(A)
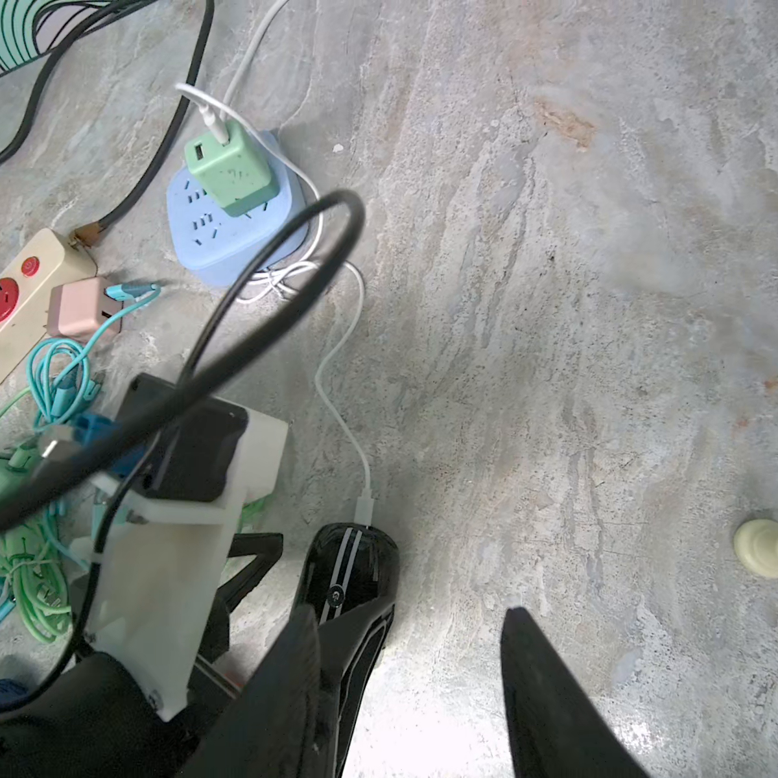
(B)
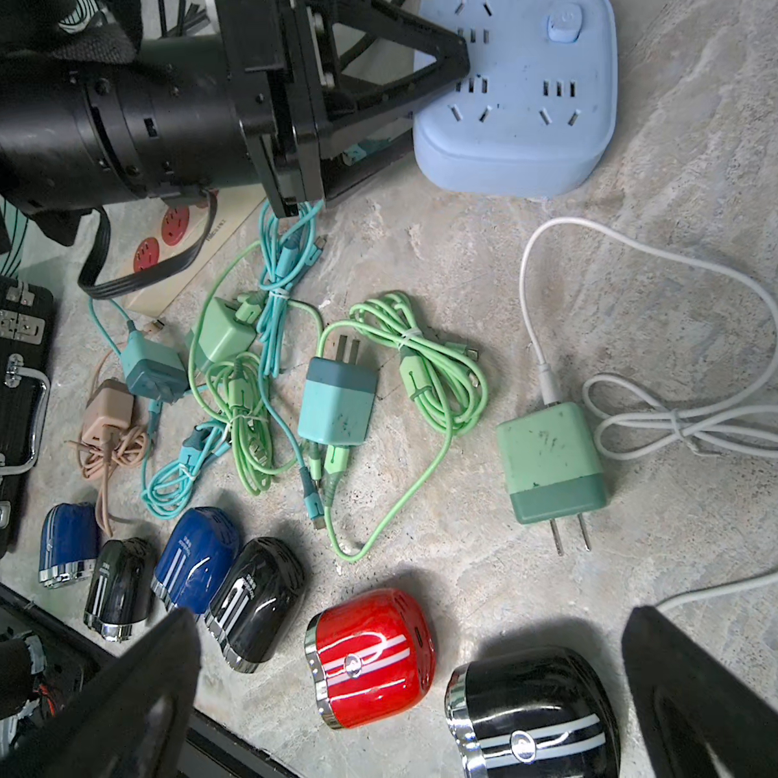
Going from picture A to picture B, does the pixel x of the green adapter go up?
Yes
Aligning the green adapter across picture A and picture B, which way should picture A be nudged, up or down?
Down
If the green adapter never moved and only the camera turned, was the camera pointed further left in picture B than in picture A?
Yes
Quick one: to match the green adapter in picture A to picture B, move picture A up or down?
Down
